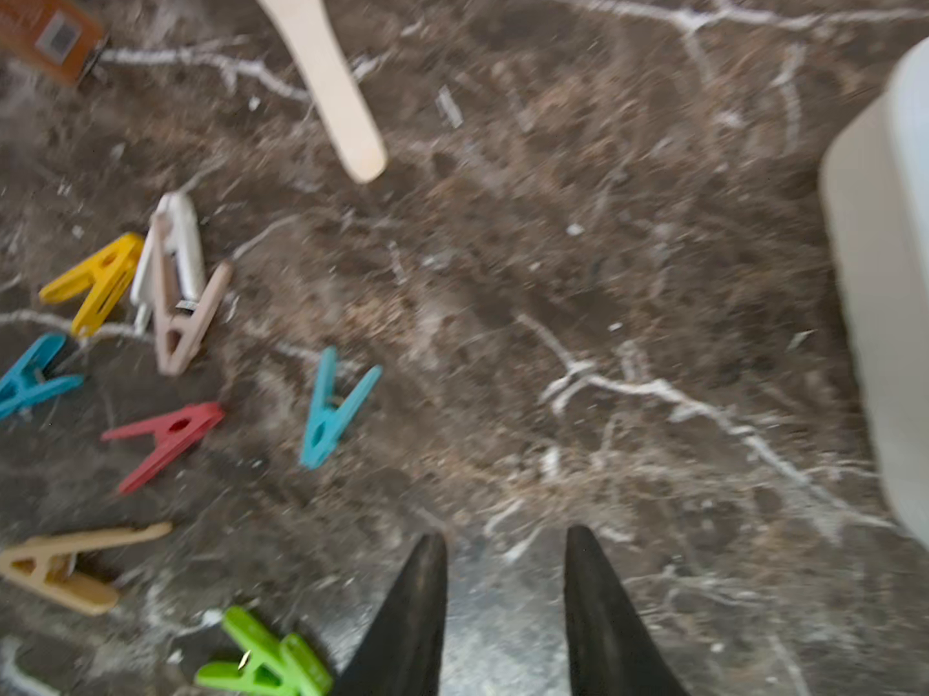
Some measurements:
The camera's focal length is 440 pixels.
Query: Which direction, left or right, is a sideways-moving arm going if it passes over the lime-green plastic V-shaped clothespin at (280, 667) before the yellow clothespin at (103, 274)?
Result: Left.
Query: If this image loads line by line from the top down, which of the lime-green plastic V-shaped clothespin at (280, 667) or the yellow clothespin at (103, 274) appears on screen first?
Result: The yellow clothespin.
Query: After applying np.flipud to the image, which would appear lower, the lime-green plastic V-shaped clothespin at (280, 667) or the red clothespin at (181, 428)?
Result: The red clothespin.
Query: Suppose the yellow clothespin at (103, 274) gets towed away from the lime-green plastic V-shaped clothespin at (280, 667). Which side of the yellow clothespin at (103, 274) is at the front, right or left?
Result: Left.
Query: Is a left pan the correct fix for the red clothespin at (181, 428) being off-centre?
Result: Yes.
